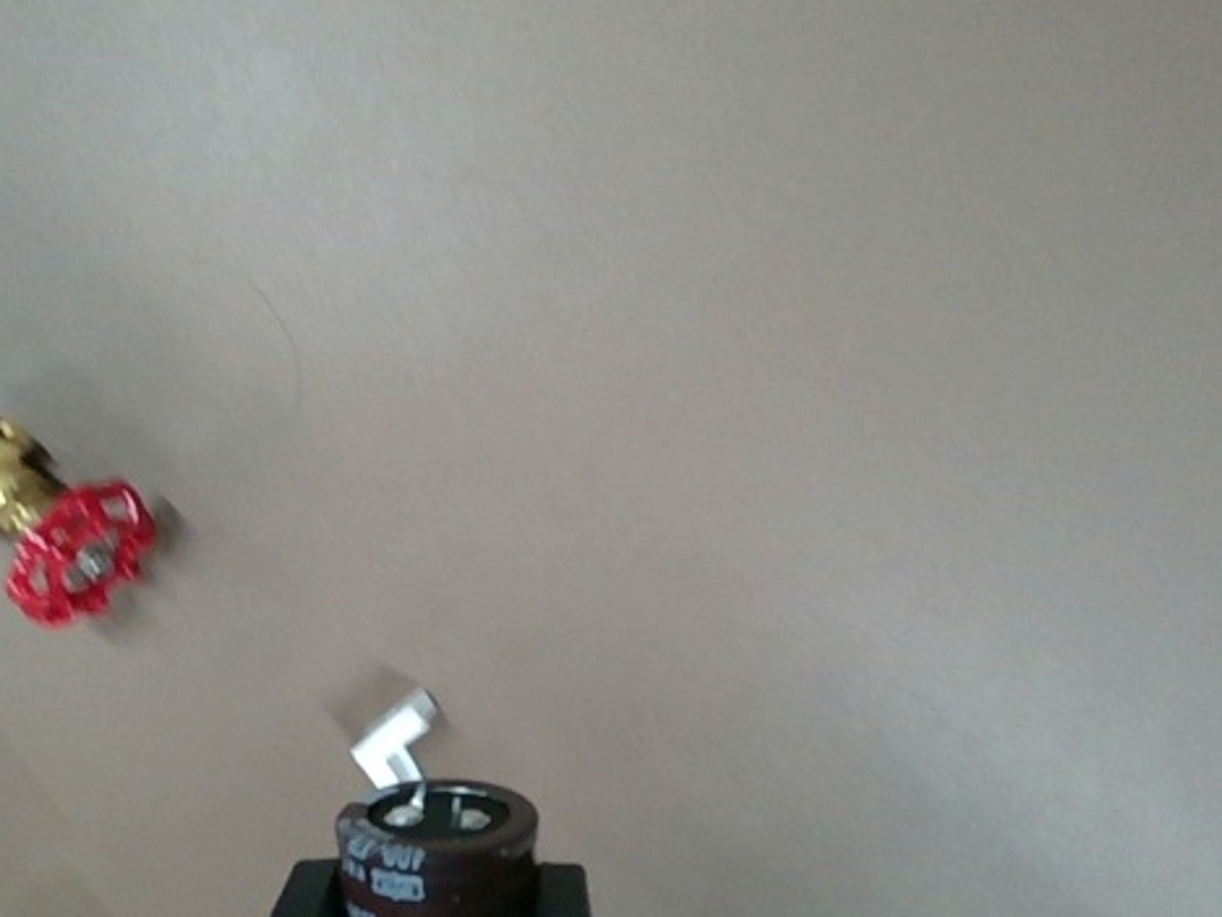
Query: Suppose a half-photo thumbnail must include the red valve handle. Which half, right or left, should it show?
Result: left
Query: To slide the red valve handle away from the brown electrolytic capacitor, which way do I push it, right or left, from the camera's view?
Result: left
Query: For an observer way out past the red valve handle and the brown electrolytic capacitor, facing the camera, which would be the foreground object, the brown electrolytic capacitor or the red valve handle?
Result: the red valve handle
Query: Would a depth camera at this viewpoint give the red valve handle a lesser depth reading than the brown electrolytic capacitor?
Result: no
